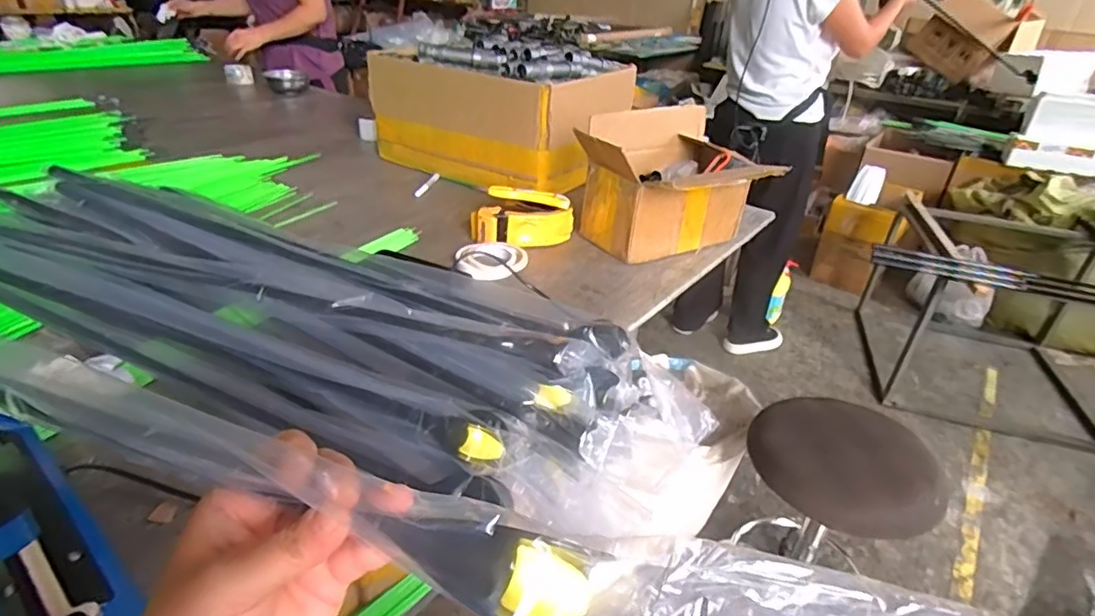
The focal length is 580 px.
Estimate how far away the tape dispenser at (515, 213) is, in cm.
99.8
